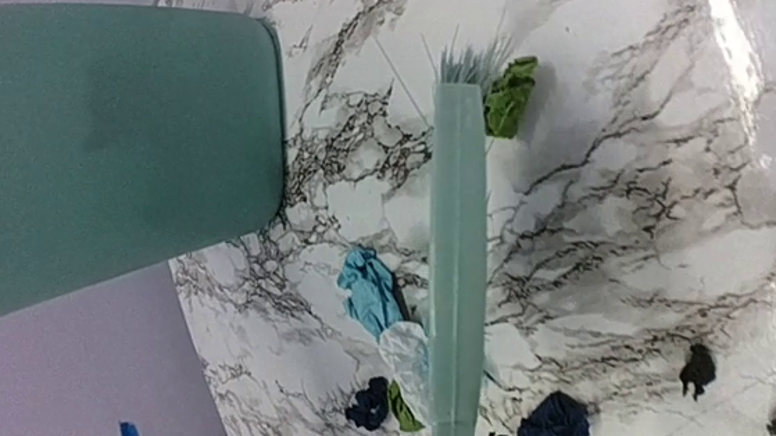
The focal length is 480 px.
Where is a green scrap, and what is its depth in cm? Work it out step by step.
Location: (507, 100)
Edges: (492, 88), (528, 102)
Size in the image = sqrt((528 - 492)^2 + (102 - 88)^2) = 39 px
True size: about 1.8 cm
Distance = focal length * true size / size in the image = 480 * 1.8 / 39 = 22.2 cm
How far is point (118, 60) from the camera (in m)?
0.236
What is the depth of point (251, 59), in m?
0.316
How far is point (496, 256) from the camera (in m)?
0.247
